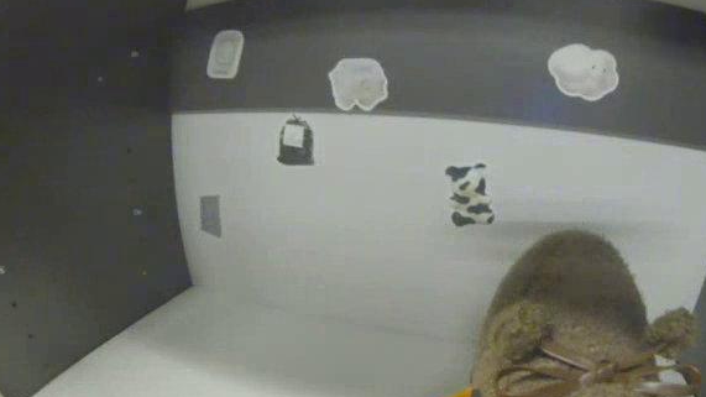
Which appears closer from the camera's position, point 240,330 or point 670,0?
point 670,0

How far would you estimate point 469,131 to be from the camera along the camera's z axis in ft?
0.868

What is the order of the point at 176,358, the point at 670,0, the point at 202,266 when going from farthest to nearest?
1. the point at 202,266
2. the point at 176,358
3. the point at 670,0

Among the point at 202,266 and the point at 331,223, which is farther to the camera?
the point at 202,266

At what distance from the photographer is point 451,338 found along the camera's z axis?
314 mm

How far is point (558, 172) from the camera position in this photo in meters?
0.246

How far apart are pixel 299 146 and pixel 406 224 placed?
11.1 cm

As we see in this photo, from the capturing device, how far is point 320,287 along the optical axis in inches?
13.78

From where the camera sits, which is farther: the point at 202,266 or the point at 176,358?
the point at 202,266

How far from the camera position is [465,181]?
275 mm

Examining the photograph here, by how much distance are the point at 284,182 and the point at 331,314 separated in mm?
140

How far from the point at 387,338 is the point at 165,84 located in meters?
0.343

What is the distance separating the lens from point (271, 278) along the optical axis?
0.371 meters

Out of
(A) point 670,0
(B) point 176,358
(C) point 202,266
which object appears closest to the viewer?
(A) point 670,0

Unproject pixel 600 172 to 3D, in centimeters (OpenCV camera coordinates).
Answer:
(16.7, -2.3, 23.4)

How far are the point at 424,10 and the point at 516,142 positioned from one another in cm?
12.8

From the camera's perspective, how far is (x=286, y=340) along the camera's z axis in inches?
13.10

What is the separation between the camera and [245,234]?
1.208 ft

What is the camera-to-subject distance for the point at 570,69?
225mm

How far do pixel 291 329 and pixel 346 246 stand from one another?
10.7cm

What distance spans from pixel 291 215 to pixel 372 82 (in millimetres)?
142

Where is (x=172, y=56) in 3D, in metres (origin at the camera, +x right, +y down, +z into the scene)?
(-0.192, -0.156, 0.349)

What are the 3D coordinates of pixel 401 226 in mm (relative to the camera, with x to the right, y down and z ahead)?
(37, 25, 304)
